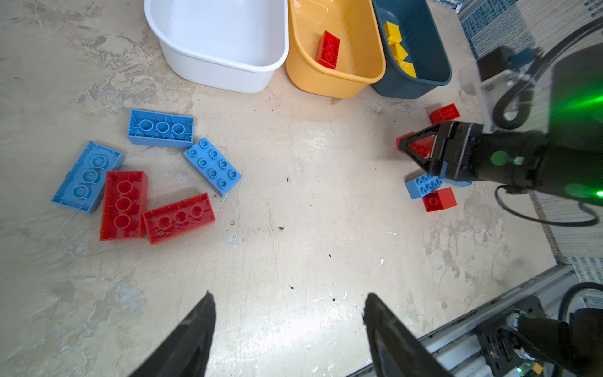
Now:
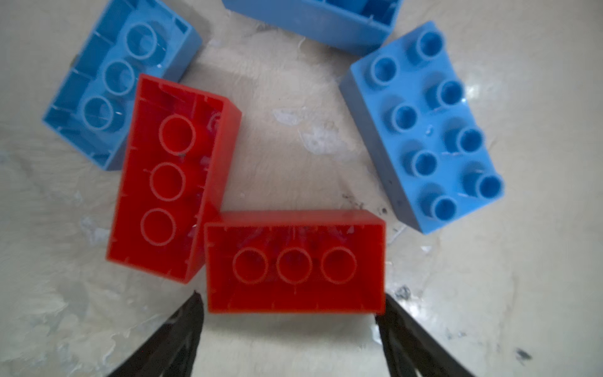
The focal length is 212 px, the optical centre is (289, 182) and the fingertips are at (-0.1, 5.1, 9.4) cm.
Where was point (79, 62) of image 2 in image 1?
[69, 174]
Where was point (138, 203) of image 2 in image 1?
[112, 215]
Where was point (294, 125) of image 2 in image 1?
[171, 176]
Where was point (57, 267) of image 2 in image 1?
[50, 279]
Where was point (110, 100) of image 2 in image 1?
[86, 185]
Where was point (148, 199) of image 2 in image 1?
[116, 212]
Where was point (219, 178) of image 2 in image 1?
[144, 200]
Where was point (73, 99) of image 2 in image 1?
[64, 190]
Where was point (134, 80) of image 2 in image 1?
[97, 175]
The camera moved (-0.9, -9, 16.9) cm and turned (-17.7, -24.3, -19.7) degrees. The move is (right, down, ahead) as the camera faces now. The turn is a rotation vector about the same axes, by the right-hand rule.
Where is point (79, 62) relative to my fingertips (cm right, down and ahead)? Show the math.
In image 1: (69, 174)
Lens distortion: small
Corrected for the turn = (69, 174) rotated by (17.7, 24.3, 19.7) degrees = (214, 68)
Parallax in x = 214 - 79 = 135 px
Pixels from centre = 214 - 289 = -75 px
Depth = (focal length × move right - pixels from centre × move ahead) / parallax = (212 × (-0.9) - (-75) × 16.9) / 135 = (-190.8 - (-1267.5)) / 135 = 1076.7 / 135 = 8.0 cm
Right of the camera ≈ -8.0 cm
Down from the camera ≈ -4.3 cm
From the fingertips = (right, down, depth) - fingertips = (-8.0, -4.3, 8.0) - (-0.1, 5.1, 9.4) = (-7.9, -9.4, -1.4) cm
Between the fingers? no
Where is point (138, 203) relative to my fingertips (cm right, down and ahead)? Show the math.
In image 1: (112, 215)
Lens distortion: small
Corrected for the turn = (112, 215) rotated by (17.7, 24.3, 19.7) degrees = (235, 112)
Parallax in x = 235 - 138 = 97 px
Pixels from centre = 235 - 289 = -54 px
Depth = (focal length × move right - pixels from centre × move ahead) / parallax = (212 × (-0.9) - (-54) × 16.9) / 97 = (-190.8 - (-912.6)) / 97 = 721.8 / 97 = 7.4 cm
Right of the camera = (x - centre x) × depth / focal length = (138 - 289) × 7.4 / 212 = -5.3 cm
Down from the camera = (y - centre y) × depth / focal length = (203 - 182) × 7.4 / 212 = 0.7 cm
From the fingertips = (right, down, depth) - fingertips = (-5.3, 0.7, 7.4) - (-0.1, 5.1, 9.4) = (-5.2, -4.4, -2.0) cm
Between the fingers? no
